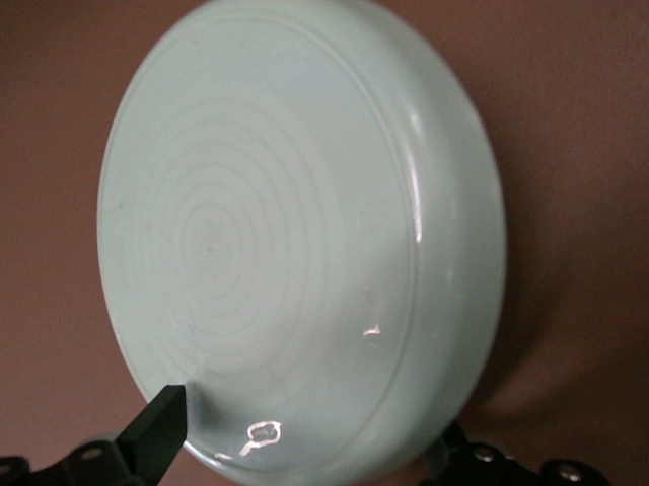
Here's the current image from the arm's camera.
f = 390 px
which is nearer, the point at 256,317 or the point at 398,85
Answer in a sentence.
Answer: It looks like the point at 398,85 is nearer.
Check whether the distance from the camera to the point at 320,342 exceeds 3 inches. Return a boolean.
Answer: True
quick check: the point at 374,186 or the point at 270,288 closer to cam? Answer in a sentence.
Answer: The point at 374,186 is the nearer one.
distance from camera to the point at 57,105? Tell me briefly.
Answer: 9.8 inches from the camera.
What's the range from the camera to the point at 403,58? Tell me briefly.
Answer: 4.0 inches or so.
